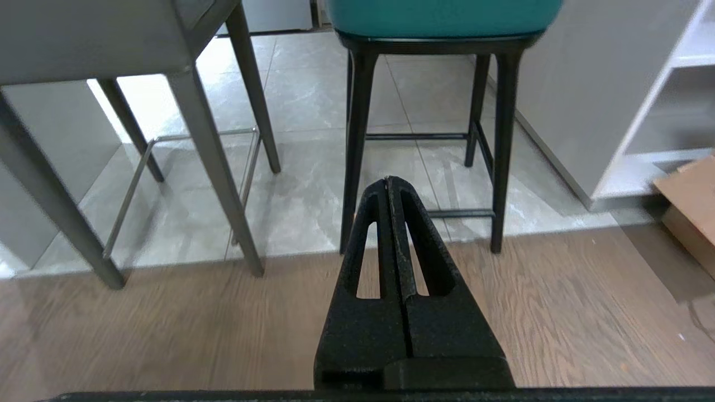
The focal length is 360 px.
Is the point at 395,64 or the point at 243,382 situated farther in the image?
the point at 395,64

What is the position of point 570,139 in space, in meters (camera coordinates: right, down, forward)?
(0.575, -0.175, 0.977)

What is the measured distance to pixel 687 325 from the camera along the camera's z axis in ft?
2.558

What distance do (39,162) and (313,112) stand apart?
3.129ft

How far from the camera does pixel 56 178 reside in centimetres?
68.6

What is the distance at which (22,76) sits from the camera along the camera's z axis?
52.0cm

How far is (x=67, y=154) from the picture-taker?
1.086 m

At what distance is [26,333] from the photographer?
2.662 feet

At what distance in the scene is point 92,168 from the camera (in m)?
1.187

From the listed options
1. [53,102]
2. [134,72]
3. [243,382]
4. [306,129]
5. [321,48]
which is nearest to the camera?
[134,72]

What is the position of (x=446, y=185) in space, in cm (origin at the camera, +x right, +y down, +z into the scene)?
(27.1, -5.7, 112.1)

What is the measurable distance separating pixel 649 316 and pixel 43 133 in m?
1.607

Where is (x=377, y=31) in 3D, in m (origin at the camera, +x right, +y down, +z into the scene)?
(0.029, -0.266, 0.555)

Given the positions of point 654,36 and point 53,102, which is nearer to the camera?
point 654,36

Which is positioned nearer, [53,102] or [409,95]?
[53,102]

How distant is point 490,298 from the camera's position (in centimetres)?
83.4

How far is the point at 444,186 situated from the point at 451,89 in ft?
2.168

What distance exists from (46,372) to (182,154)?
739 millimetres

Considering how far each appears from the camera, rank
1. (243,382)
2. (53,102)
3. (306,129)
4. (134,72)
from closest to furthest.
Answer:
(134,72)
(243,382)
(53,102)
(306,129)

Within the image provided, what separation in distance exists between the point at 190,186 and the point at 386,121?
2.446 feet

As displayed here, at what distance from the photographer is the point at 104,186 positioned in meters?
1.169

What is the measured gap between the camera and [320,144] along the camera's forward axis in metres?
1.301

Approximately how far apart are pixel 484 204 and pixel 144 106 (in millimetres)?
1444
